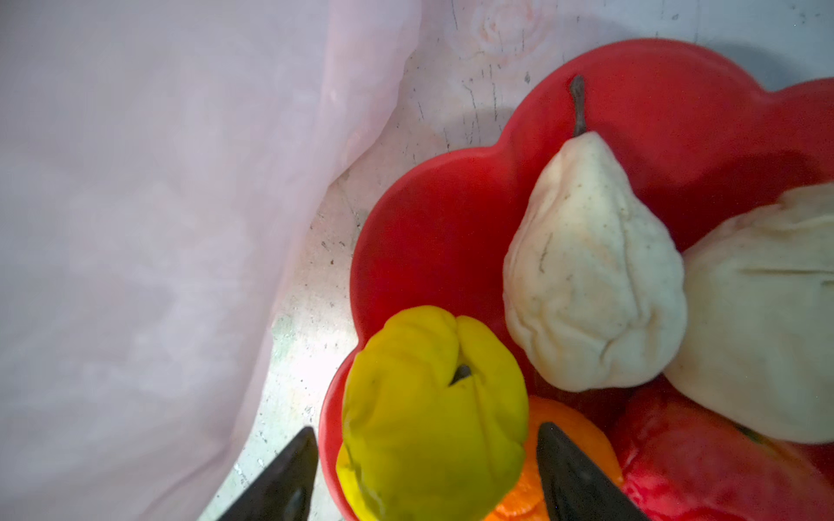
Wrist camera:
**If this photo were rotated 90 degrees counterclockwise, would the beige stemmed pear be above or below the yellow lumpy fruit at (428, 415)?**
Above.

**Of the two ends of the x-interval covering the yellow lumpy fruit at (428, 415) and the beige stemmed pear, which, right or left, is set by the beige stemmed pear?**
Right.

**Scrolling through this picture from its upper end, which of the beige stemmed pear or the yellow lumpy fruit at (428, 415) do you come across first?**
The beige stemmed pear.

